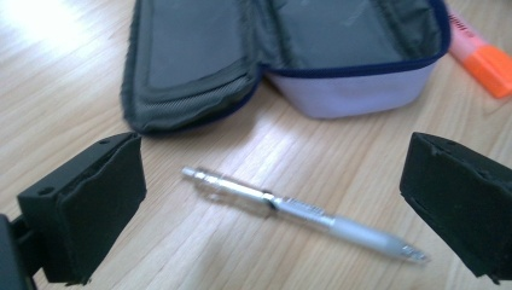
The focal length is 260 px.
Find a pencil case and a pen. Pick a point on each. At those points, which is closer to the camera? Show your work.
Pencil case: pixel (347, 53), depth ~ 20.7 cm
Pen: pixel (228, 190), depth ~ 15.7 cm
Comparison: 15.7 < 20.7
Closer to the camera: pen
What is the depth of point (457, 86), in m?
0.205
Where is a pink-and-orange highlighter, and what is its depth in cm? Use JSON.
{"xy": [484, 59], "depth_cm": 19.9}
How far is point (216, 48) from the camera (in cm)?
17.8
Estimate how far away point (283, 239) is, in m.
0.150
